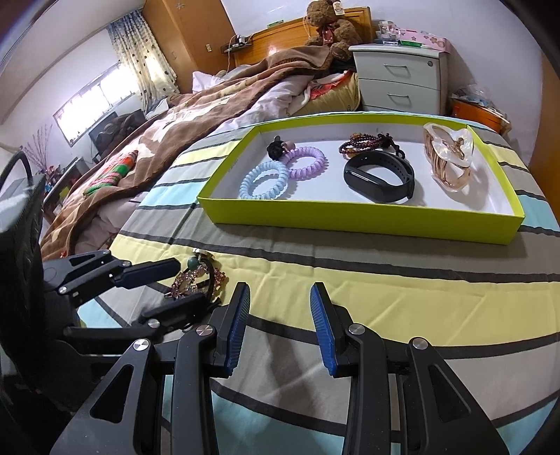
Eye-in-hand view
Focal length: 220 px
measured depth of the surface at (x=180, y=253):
19.4 centimetres
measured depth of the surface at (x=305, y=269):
14.7 centimetres
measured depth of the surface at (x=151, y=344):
6.5 centimetres
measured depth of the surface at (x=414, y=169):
17.2 centimetres
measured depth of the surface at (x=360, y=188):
16.6 centimetres
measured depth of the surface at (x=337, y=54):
72.1 centimetres
